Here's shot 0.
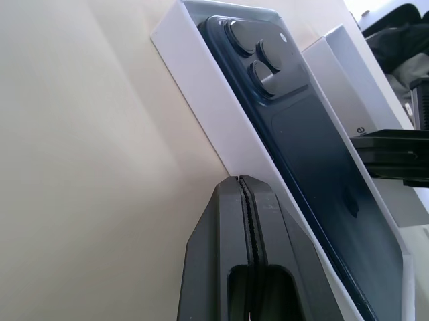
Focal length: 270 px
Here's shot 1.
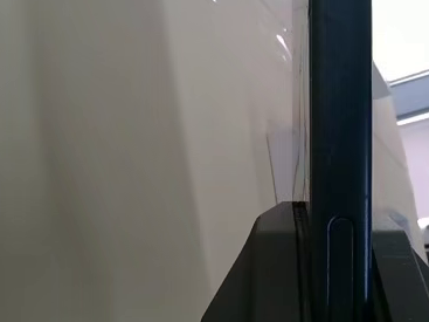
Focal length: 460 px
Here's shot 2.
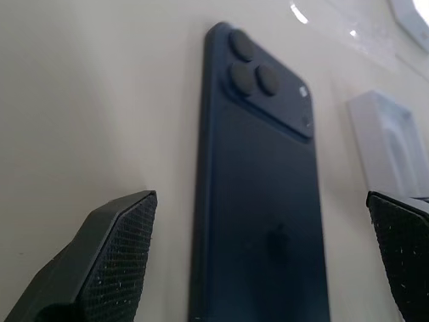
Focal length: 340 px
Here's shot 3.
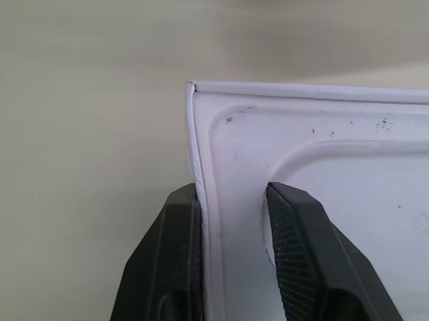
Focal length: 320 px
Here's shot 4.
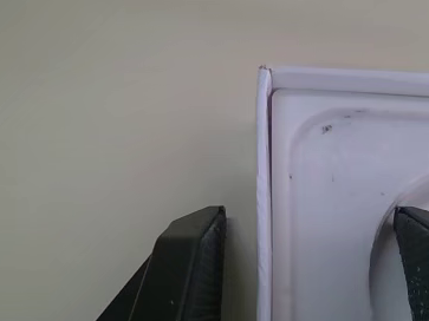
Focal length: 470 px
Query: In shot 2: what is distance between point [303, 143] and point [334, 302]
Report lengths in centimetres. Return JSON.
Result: {"estimate_cm": 8.6}
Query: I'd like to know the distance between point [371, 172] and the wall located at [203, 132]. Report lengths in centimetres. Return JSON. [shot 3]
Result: {"estimate_cm": 6.5}
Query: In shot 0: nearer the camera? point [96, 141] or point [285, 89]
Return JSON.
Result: {"estimate": "point [96, 141]"}
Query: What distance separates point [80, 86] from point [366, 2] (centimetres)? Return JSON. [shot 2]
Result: {"estimate_cm": 38.5}
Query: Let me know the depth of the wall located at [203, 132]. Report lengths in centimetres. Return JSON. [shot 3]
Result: {"estimate_cm": 10.1}
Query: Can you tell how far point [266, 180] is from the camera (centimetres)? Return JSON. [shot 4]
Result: {"estimate_cm": 9.5}
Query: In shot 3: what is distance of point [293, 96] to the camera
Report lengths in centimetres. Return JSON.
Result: {"estimate_cm": 11.4}
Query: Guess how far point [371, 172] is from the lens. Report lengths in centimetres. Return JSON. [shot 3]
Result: {"estimate_cm": 11.8}
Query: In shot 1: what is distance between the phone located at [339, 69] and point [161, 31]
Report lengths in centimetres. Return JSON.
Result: {"estimate_cm": 14.6}
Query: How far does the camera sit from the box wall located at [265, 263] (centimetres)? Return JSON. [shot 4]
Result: {"estimate_cm": 8.6}
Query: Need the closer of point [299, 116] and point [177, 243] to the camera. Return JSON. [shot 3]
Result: {"estimate": "point [177, 243]"}
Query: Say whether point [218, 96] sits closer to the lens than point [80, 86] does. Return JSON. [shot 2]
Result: {"estimate": false}
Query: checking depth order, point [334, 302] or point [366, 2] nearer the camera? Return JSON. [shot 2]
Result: {"estimate": "point [334, 302]"}
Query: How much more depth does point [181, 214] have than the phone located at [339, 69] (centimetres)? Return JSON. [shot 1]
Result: {"estimate_cm": 11.4}
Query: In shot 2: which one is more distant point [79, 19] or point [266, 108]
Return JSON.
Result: {"estimate": "point [266, 108]"}
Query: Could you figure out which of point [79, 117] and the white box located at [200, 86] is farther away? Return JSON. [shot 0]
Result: {"estimate": "white box located at [200, 86]"}
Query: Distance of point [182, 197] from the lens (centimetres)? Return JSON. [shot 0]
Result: {"estimate_cm": 9.4}
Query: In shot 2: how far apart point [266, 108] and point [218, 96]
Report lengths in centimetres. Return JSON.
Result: {"estimate_cm": 3.1}
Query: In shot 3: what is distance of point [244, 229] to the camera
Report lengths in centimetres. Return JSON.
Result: {"estimate_cm": 9.4}
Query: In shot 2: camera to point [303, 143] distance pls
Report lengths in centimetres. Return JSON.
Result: {"estimate_cm": 18.1}
